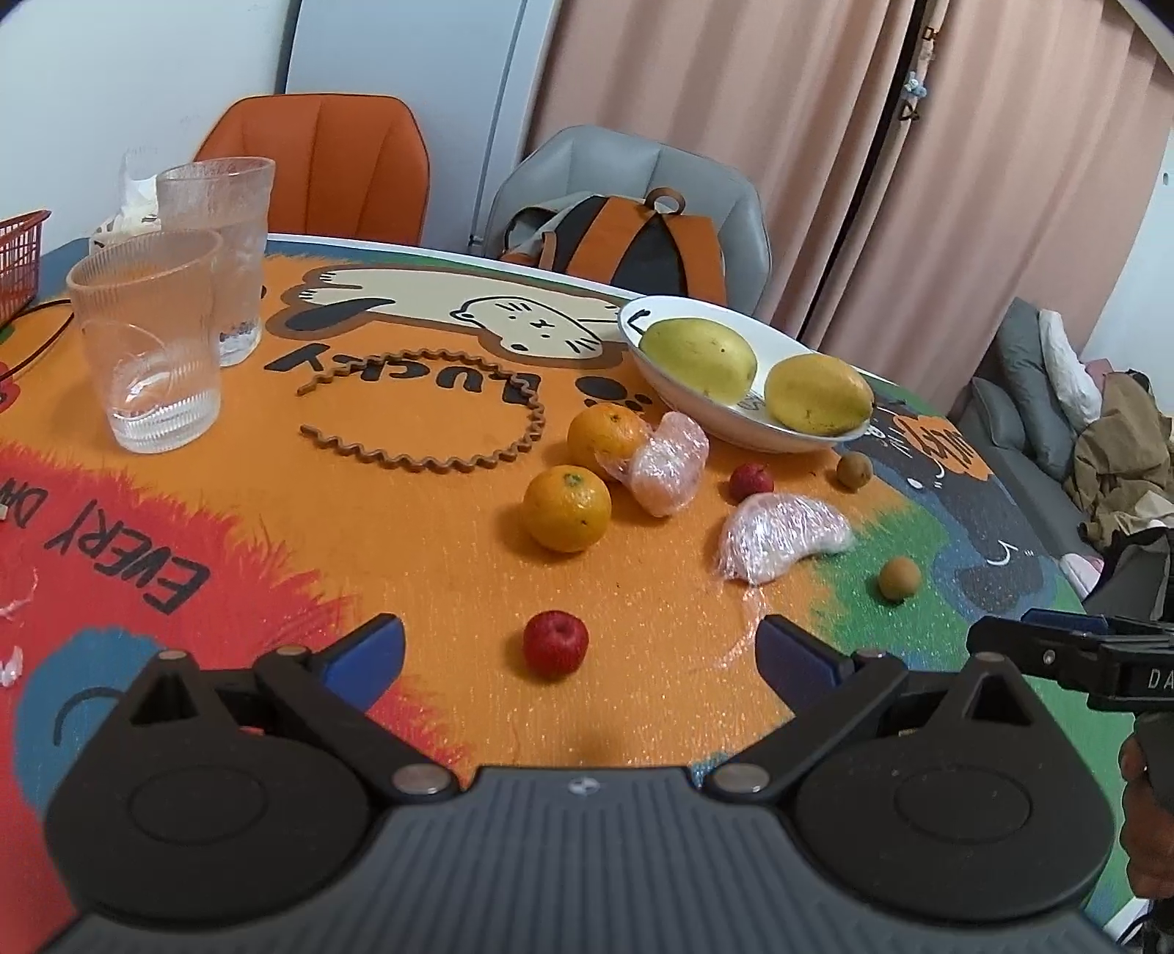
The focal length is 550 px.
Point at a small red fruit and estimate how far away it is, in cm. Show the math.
Position in the image: (552, 637)
Edges: (522, 645), (588, 645)
Apparent size = 588 − 522 = 66 px
Physical size ≈ 2.4 cm
Depth = focal length × physical size ÷ apparent size = 550 × 2.4 ÷ 66 = 20.0 cm
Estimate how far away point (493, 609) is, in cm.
21.5
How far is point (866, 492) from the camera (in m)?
0.366
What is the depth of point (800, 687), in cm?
10.9
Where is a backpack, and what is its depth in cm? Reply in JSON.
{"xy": [637, 246], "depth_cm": 76.8}
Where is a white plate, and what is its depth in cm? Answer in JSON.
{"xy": [743, 425], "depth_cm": 31.9}
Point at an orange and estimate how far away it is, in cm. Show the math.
Position in the image: (569, 501)
Edges: (524, 495), (609, 522)
Apparent size = √((609 − 524)² + (522 − 495)²) = 89 px
Physical size ≈ 3.9 cm
Depth = focal length × physical size ÷ apparent size = 550 × 3.9 ÷ 89 = 24.1 cm
